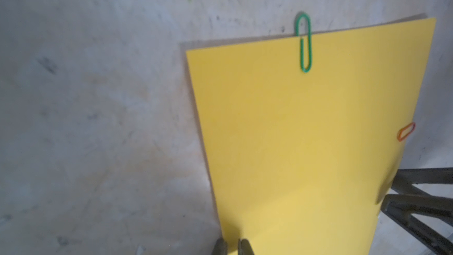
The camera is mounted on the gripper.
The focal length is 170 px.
Input: Could you check if the red clip at pixel [412, 125] is to the left or right of the green paperclip at pixel [303, 14] in this image?
Output: right
Input: How does the red clip at pixel [412, 125] compare with the green paperclip at pixel [303, 14] in distance from the camera? Answer closer or farther.
Output: farther
Input: Based on this camera view, which vertical direction (down or up) increases the gripper's clearance from the red clip at pixel [412, 125]?
Output: down
